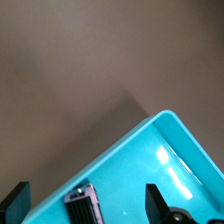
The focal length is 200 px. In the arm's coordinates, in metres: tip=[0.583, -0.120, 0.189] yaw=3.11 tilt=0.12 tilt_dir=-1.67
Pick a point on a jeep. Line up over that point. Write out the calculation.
Jeep: at (86, 212)
Going straight down, the gripper lands at: (94, 148)
Offset right in the picture ≈ -0.014 m
Offset up in the picture ≈ -0.093 m
Picture right, in the arm's axes = (cos(yaw), sin(yaw)) = (cos(3.11), sin(3.11)) = (-1.000, 0.032)
Picture up, in the arm's axes = (-sin(yaw), cos(yaw)) = (-0.032, -1.000)
Move = offset right * picture right + offset up * picture up = -0.014 * (-1.000, 0.032) + (-0.093) * (-0.032, -1.000) = (0.017, 0.093) m
New position = tip + move = (0.583, -0.120) + (0.017, 0.093) = (0.600, -0.027) m
Distance to move = sqrt(0.017^2 + 0.093^2) = 0.095 m
Lined up before the move (within 0.02 m)? 0.095 >= 0.02, so no
